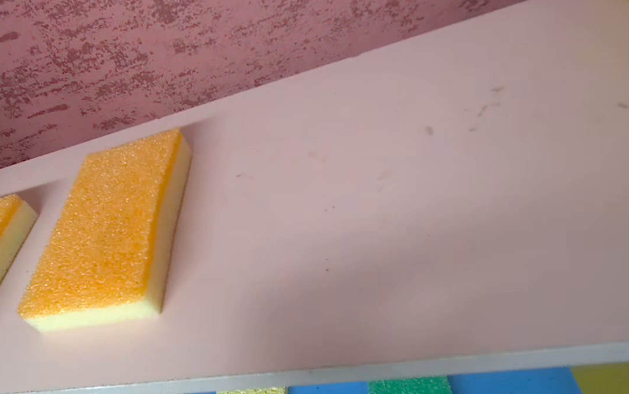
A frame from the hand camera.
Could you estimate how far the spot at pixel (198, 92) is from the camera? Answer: about 45.0 centimeters
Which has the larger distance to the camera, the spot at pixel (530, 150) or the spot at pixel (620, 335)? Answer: the spot at pixel (530, 150)
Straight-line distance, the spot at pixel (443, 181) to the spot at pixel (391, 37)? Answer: about 27.8 centimeters
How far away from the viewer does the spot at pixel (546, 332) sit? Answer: about 14.2 centimeters
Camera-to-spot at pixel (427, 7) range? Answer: about 42.0 centimeters
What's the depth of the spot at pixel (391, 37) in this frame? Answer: about 43.3 centimeters
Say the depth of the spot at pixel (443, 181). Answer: about 19.3 centimeters
